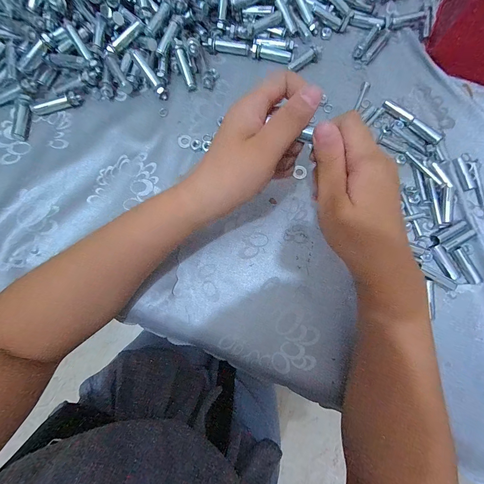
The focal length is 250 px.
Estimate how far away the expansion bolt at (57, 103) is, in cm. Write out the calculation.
Endpoints: (32, 113), (81, 97)
Physical size ≈ 6.1 cm
Size in the image = √((81 − 32)² + (113 − 97)²) = 52 px
Depth = focal length × physical size ÷ size in the image = 250 × 6.1 ÷ 52 = 29.3 cm
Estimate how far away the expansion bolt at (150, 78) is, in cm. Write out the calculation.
Endpoints: (132, 50), (167, 99)
Physical size ≈ 7.0 cm
Size in the image = √((167 − 132)² + (99 − 50)²) = 60 px
Depth = focal length × physical size ÷ size in the image = 250 × 7.0 ÷ 60 = 29.2 cm
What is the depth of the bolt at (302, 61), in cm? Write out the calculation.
Endpoints: (289, 71), (321, 48)
Physical size ≈ 4.9 cm
Size in the image = √((321 − 289)² + (71 − 48)²) = 39 px
Depth = focal length × physical size ÷ size in the image = 250 × 4.9 ÷ 39 = 31.4 cm
